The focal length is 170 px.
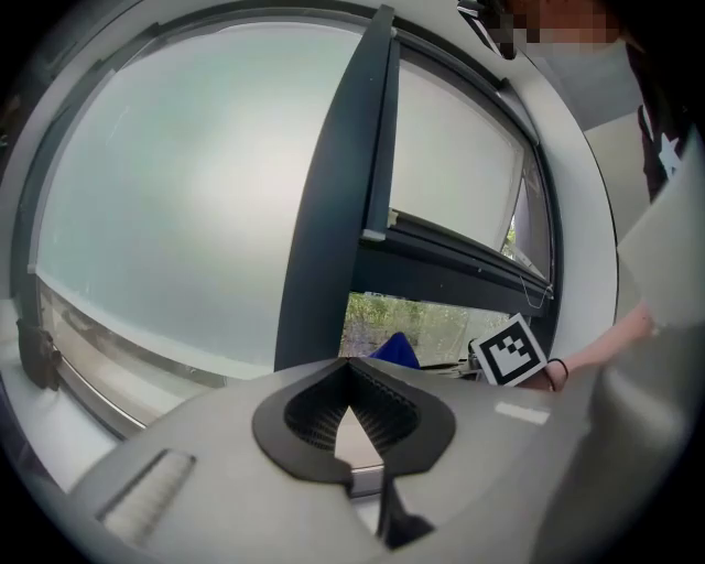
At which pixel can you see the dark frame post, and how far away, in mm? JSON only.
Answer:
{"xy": [337, 219], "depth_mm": 186}

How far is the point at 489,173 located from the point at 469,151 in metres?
0.144

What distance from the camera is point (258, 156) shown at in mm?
246

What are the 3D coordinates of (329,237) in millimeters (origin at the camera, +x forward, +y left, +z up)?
(185, 23, 49)

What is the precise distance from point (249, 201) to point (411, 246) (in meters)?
0.285

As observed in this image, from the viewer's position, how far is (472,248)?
280 millimetres

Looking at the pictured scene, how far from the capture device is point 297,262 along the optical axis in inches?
6.99

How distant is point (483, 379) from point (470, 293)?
0.213 m

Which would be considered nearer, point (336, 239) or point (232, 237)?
point (336, 239)

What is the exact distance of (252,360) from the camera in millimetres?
276

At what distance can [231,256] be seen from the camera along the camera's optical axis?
0.255 metres

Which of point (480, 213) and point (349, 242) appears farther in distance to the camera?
point (480, 213)

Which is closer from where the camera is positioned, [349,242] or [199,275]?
[349,242]

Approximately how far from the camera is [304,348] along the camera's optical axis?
183mm

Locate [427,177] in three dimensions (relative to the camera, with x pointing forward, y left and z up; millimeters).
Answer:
(492, -269, 354)

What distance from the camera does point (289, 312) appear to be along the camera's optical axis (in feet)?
0.582

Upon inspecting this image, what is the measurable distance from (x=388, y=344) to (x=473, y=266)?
8.66 inches

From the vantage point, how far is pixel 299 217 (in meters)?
0.174
